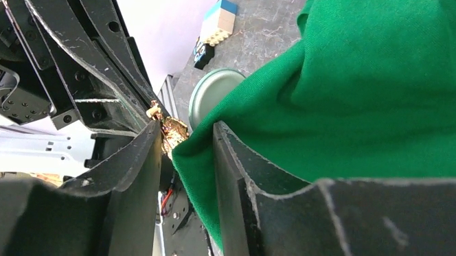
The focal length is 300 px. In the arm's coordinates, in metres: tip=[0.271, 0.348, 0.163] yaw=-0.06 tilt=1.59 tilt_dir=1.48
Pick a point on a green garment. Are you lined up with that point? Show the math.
Green garment: pixel (360, 108)
Spot straight below the gripper: (380, 187)
Offset right in the picture ≈ 0.043 m, ignoring height (the point only appears left of the landing spot because of the viewpoint)
Offset up in the picture ≈ 0.016 m
Picture right, in the arm's axes = (cos(yaw), sin(yaw)) = (cos(-0.06), sin(-0.06)) = (0.998, -0.060)
Picture up, in the arm's axes = (-sin(yaw), cos(yaw)) = (0.060, 0.998)
Move = offset right * picture right + offset up * picture up = 0.043 * (0.998, -0.060) + 0.016 * (0.060, 0.998) = (0.044, 0.013) m
New position = tip + move = (0.271, 0.348) + (0.044, 0.013) = (0.315, 0.361) m
Distance to move = sqrt(0.044^2 + 0.013^2) = 0.046 m
Lined up (within 0.02 m)? 0.046 >= 0.02, so no
